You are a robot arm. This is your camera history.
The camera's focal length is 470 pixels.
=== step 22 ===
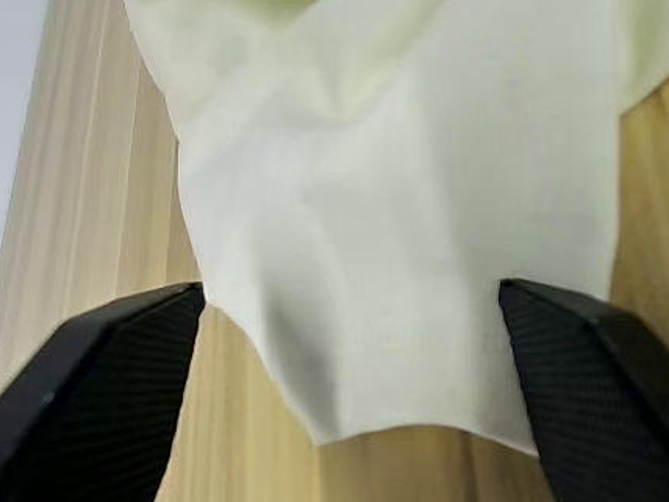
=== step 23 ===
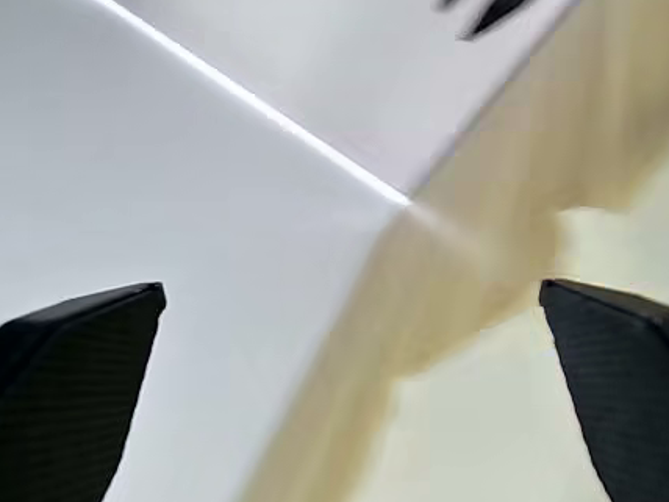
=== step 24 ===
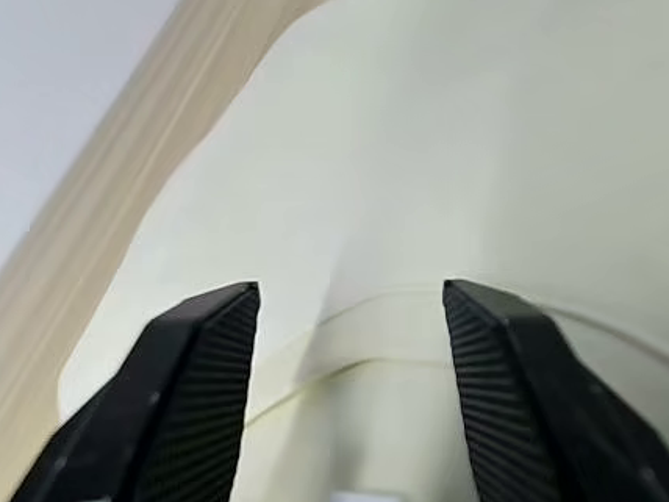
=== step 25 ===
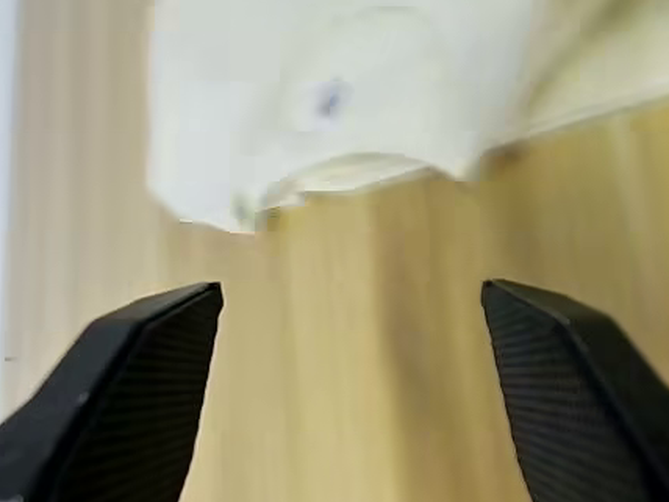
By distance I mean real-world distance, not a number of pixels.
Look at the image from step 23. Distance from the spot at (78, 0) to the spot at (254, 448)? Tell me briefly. Around 0.929 m, point to point.
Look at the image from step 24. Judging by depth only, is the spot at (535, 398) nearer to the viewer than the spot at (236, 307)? yes
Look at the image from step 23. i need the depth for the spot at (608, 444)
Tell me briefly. I'd say 0.078 m.
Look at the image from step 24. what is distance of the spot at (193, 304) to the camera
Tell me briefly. Maybe 0.084 m.
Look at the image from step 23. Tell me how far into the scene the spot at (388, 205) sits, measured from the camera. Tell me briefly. Around 1.073 m.
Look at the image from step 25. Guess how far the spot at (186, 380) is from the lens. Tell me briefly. The camera is 0.081 m from the spot at (186, 380).
